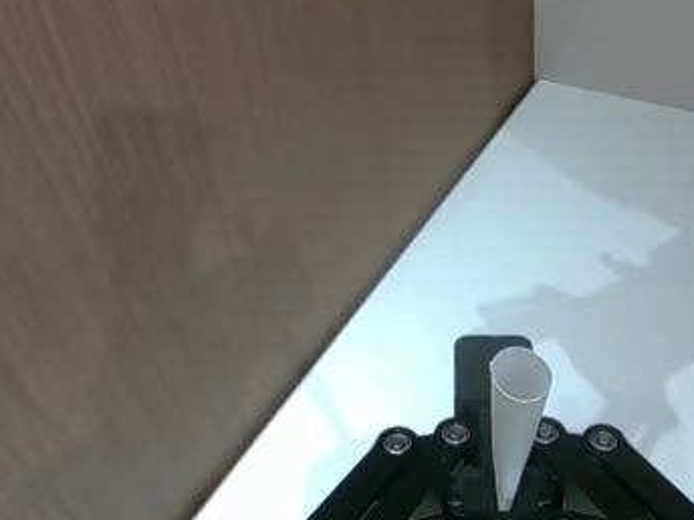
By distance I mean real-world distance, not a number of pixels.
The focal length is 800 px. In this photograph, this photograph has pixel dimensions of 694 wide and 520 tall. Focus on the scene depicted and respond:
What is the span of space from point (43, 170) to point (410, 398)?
289 mm

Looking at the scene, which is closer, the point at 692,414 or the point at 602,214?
the point at 692,414

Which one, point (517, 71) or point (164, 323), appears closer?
point (164, 323)

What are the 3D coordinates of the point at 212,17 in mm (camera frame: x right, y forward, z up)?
(-65, 390, 119)

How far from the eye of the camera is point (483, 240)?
25.34 inches

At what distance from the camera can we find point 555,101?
0.78 metres

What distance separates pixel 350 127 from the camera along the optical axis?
0.53 meters

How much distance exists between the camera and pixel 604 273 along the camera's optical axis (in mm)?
595

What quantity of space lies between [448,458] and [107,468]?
31.9cm

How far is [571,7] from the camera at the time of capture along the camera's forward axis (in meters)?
0.72

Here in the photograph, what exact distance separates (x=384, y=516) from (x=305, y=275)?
396 mm

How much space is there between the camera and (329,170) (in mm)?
523

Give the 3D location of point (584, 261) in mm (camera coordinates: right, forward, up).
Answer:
(186, 608, -1)

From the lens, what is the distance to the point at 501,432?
0.15 metres

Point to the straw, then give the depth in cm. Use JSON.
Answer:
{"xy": [515, 424], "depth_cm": 15.1}

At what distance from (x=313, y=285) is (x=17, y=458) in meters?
0.22

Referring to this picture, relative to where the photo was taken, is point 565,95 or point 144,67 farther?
point 565,95

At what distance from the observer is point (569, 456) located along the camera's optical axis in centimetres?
15.0
